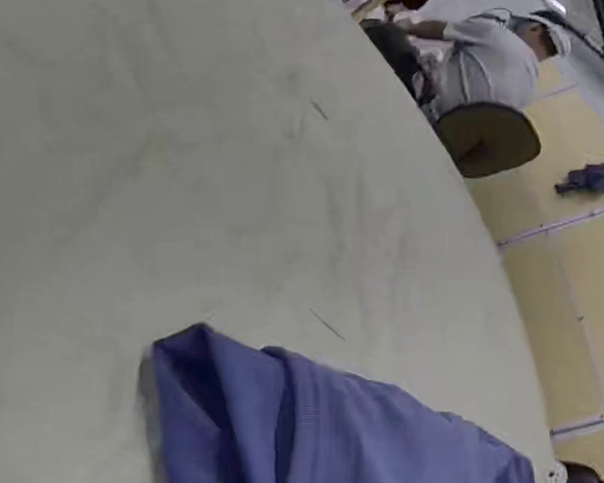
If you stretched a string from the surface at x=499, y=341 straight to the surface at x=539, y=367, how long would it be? Approximately 1164 millimeters.
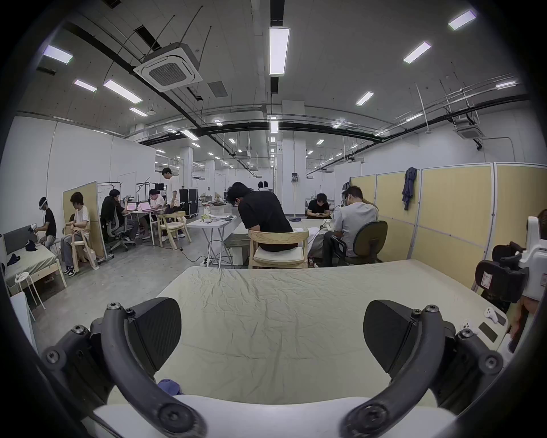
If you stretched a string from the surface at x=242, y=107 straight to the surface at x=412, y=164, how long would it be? Approximately 7871 millimeters.
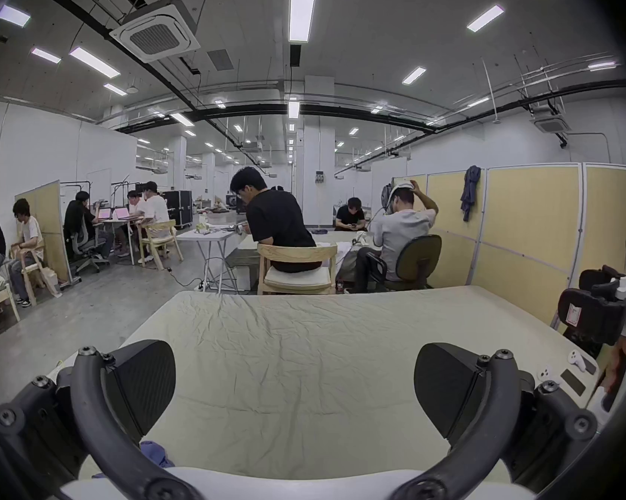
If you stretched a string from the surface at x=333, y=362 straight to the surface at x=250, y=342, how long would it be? Approximately 312 millimeters.
